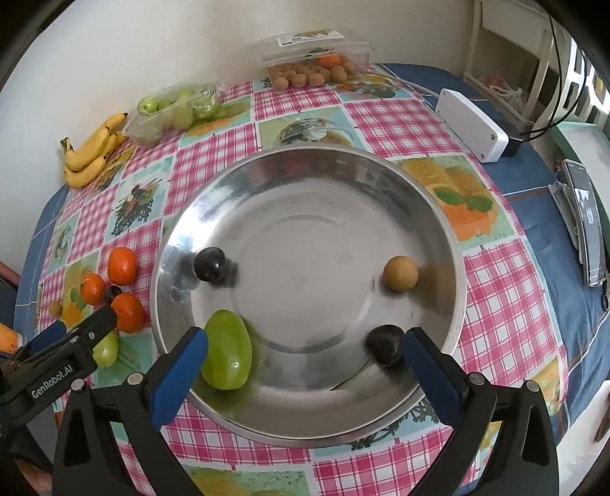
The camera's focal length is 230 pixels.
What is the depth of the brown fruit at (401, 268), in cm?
15.7
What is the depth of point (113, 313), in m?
0.130
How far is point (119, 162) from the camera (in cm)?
32.4
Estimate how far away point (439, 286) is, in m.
0.143
